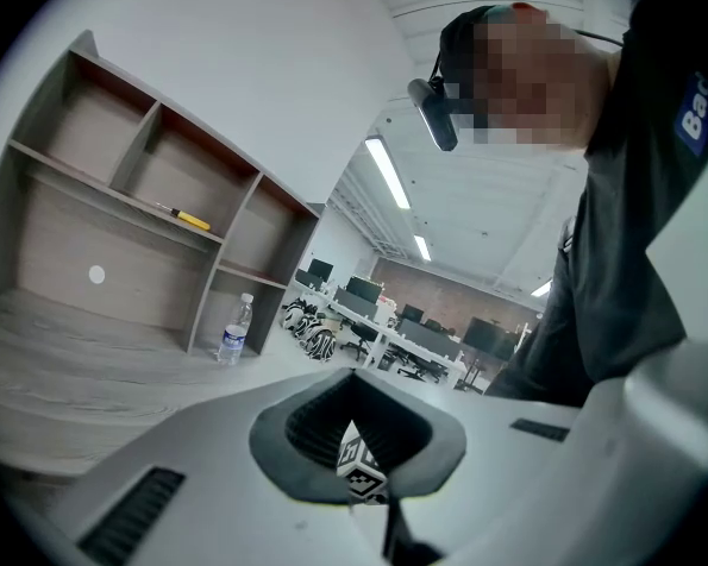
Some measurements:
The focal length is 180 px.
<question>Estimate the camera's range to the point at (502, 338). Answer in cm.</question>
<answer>About 326.1 centimetres</answer>
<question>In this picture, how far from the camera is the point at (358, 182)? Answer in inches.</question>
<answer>About 113.4 inches</answer>
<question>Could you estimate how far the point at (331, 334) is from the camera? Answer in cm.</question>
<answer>About 233.4 centimetres</answer>
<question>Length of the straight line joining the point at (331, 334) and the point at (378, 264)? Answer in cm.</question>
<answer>About 314.5 centimetres</answer>
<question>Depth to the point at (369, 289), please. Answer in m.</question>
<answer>About 2.820 metres</answer>
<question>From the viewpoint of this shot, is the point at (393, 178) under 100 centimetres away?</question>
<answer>No</answer>
